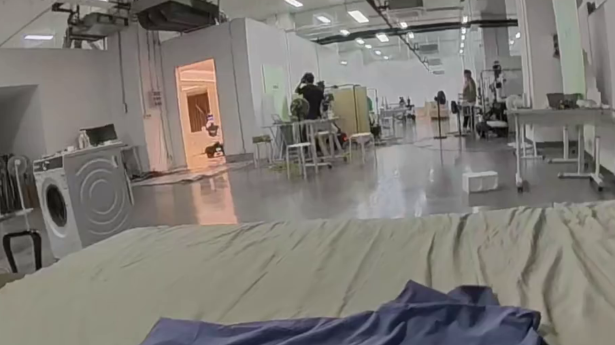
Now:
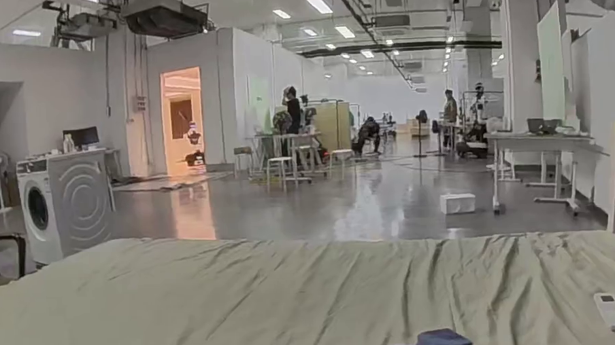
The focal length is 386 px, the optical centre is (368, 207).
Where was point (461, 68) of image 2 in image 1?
[478, 48]
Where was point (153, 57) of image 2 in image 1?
[166, 52]
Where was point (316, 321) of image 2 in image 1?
[335, 299]
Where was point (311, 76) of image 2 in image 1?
[326, 63]
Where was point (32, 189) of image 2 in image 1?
[50, 187]
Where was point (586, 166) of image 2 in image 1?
[608, 141]
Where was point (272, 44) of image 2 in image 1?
[286, 33]
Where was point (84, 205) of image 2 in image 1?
[102, 199]
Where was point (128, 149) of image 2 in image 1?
[147, 144]
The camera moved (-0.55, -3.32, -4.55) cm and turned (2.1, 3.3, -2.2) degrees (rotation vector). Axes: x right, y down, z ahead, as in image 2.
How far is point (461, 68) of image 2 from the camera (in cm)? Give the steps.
In image 1: (478, 48)
Lens distortion: too large to triangulate
Estimated depth ≈ 752.7 cm
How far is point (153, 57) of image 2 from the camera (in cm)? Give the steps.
In image 1: (166, 52)
Lens distortion: too large to triangulate
Estimated depth ≈ 717.0 cm
